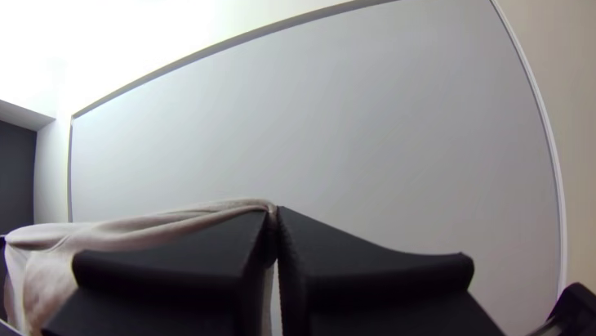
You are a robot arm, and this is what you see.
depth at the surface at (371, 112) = 55.2cm
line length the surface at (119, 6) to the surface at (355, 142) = 100.0cm
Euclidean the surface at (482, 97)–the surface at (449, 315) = 60.6cm
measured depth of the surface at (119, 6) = 78.1cm
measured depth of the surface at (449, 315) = 3.7cm
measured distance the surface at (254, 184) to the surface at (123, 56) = 71.1cm
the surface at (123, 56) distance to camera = 80.5cm
